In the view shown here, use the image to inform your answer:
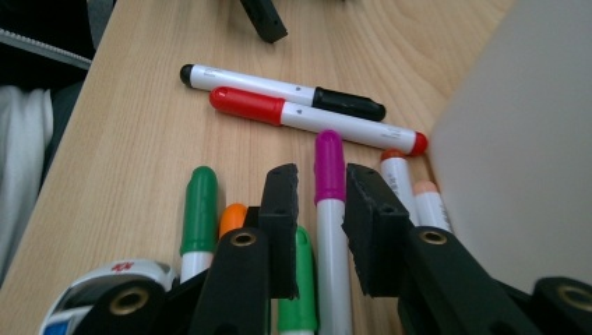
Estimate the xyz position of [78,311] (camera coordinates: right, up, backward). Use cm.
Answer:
(-7.1, -4.7, -9.9)

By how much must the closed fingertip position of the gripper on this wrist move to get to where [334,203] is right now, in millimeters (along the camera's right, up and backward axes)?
(11, -11, -41)

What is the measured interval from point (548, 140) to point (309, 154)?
0.376 ft

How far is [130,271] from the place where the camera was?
0.398ft

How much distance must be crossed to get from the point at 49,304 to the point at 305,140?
15.0 cm

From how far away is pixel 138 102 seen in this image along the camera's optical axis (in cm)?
19.5

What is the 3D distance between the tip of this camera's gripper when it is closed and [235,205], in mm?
54

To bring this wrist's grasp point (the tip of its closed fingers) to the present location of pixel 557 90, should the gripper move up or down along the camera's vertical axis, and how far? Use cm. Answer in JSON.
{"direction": "up", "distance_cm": 3.1}

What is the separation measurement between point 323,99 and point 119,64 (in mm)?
145

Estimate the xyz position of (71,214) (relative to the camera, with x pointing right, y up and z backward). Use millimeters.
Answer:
(-114, -24, -154)

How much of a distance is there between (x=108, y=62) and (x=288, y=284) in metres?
0.214

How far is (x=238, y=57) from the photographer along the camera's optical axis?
225mm

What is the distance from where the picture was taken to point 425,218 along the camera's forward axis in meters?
0.155

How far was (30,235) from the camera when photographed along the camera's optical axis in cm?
14.7

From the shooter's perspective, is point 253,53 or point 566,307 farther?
point 253,53

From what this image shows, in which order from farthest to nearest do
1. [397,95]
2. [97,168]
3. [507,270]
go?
[397,95], [97,168], [507,270]

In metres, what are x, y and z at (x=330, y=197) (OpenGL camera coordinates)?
(0.018, -0.015, -0.155)

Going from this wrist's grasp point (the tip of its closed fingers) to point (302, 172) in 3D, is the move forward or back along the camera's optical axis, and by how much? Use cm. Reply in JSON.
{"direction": "forward", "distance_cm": 6.6}

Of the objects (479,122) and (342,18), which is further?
(342,18)

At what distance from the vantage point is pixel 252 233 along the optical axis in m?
0.070

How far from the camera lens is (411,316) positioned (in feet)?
0.225

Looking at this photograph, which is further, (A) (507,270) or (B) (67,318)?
(A) (507,270)

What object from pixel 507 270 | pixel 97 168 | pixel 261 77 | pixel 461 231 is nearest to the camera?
pixel 507 270

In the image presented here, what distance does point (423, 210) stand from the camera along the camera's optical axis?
0.515ft

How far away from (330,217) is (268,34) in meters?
0.147

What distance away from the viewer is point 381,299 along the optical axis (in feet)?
0.479
